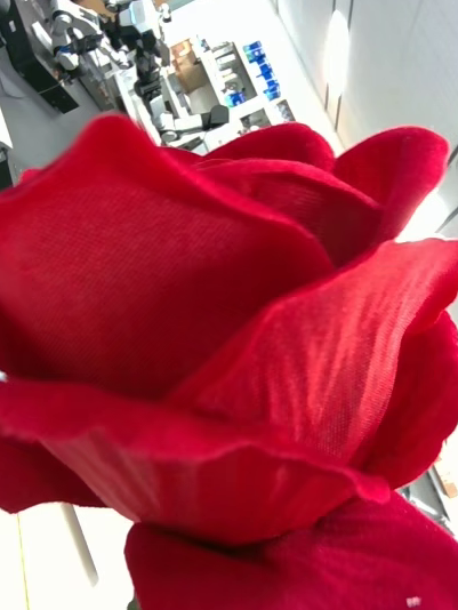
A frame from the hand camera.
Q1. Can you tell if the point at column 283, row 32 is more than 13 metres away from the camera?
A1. no

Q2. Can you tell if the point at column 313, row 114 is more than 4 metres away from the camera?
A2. yes

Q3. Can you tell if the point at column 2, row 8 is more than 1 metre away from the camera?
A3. yes

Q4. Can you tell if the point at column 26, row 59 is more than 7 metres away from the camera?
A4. no

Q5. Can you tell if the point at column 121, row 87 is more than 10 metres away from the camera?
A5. no

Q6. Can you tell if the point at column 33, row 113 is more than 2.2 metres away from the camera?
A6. yes

